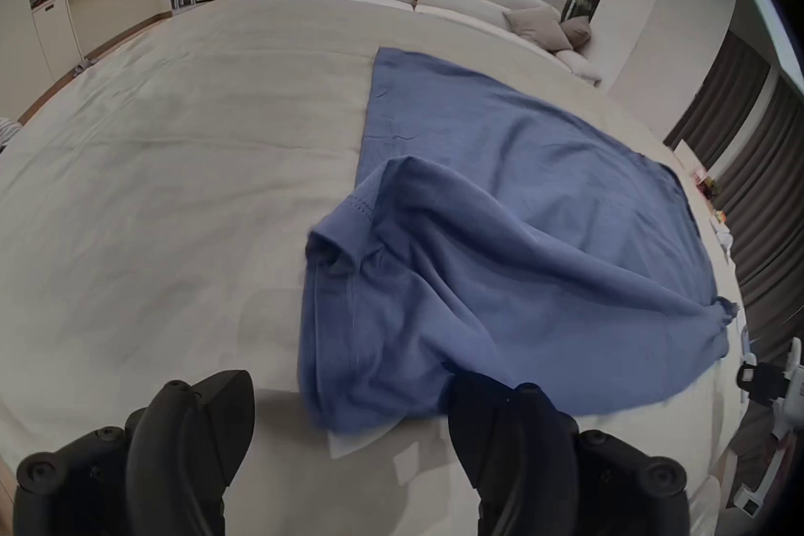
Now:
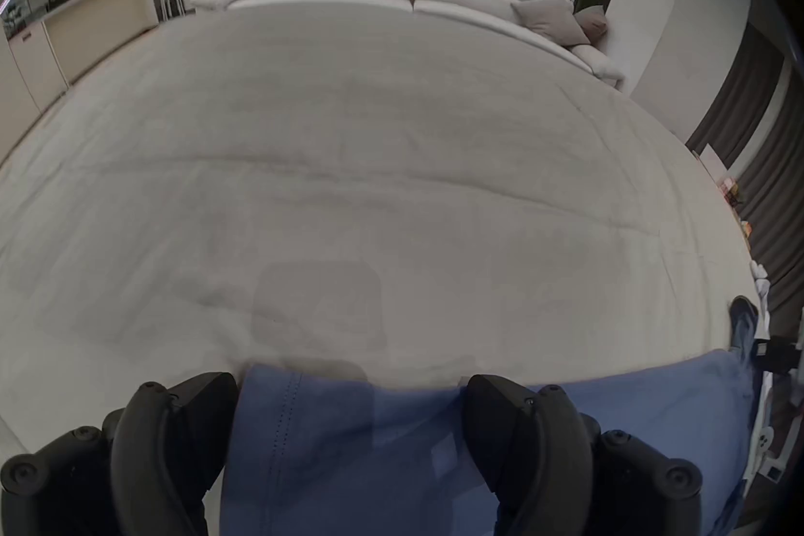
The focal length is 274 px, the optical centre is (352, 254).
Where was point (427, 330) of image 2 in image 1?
[431, 96]
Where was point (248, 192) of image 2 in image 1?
[348, 59]
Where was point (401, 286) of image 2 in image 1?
[419, 86]
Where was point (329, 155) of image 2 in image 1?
[382, 55]
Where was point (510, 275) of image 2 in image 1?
[465, 94]
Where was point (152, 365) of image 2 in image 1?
[313, 92]
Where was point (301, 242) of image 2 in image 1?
[377, 72]
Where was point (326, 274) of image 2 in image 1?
[389, 79]
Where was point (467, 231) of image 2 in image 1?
[445, 81]
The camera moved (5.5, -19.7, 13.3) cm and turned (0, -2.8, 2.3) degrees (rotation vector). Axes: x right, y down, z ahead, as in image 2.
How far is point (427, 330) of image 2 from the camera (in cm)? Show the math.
Same point in image 1: (431, 96)
Lens distortion: too large to triangulate
Depth by eye ≈ 10.7 cm
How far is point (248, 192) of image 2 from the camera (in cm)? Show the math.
Same point in image 1: (348, 59)
Lens distortion: too large to triangulate
Depth by eye ≈ 13.9 cm
